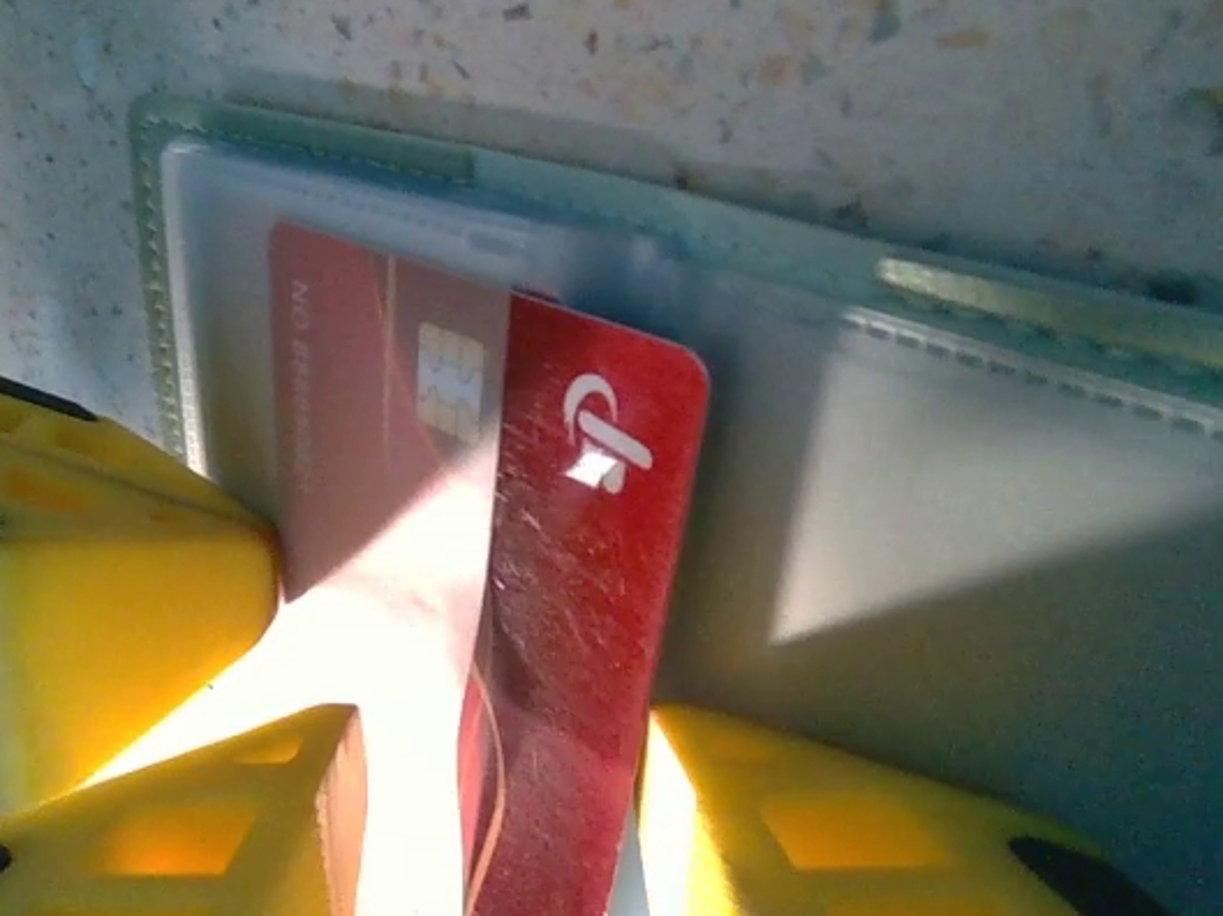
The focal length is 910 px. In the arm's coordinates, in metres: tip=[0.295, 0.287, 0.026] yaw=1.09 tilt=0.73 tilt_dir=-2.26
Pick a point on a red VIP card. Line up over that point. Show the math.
Red VIP card: at (604, 401)
Spot straight below the gripper: (529, 725)
Error right in the picture: about 0.009 m
Error up in the picture: about 0.039 m
Picture right, in the arm's axes = (cos(yaw), sin(yaw)) = (cos(1.09), sin(1.09)) = (0.462, 0.887)
Picture up, in the arm's axes = (-sin(yaw), cos(yaw)) = (-0.887, 0.462)
Move = error right * picture right + error up * picture up = 0.009 * (0.462, 0.887) + 0.039 * (-0.887, 0.462) = (-0.030, 0.026) m
New position = tip + move = (0.295, 0.287) + (-0.030, 0.026) = (0.265, 0.313) m
Length of the move = sqrt((-0.030)^2 + 0.026^2) = 0.040 m
Lined up before the move (within 0.02 m)? 0.040 >= 0.02, so no
